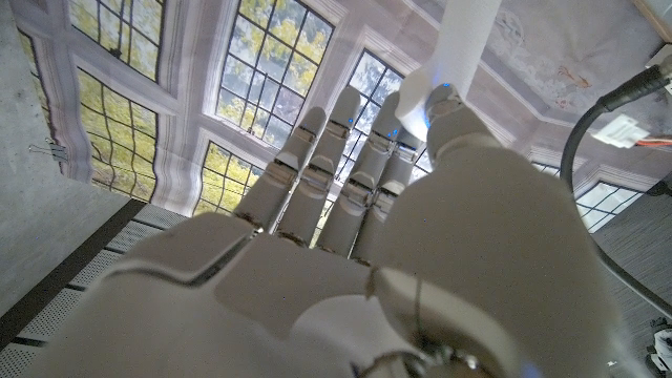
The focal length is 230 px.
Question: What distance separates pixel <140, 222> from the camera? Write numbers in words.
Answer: one thousand three hundred eighteen millimetres

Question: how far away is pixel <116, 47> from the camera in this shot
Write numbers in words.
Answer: four hundred fifty-seven millimetres

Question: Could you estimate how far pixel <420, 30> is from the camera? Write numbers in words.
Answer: four hundred forty millimetres

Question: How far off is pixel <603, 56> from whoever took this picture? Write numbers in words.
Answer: five hundred one millimetres

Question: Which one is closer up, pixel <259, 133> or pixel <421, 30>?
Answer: pixel <421, 30>

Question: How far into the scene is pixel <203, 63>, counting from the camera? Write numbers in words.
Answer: four hundred sixty-four millimetres

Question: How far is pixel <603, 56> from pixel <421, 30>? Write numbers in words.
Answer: four hundred fifteen millimetres

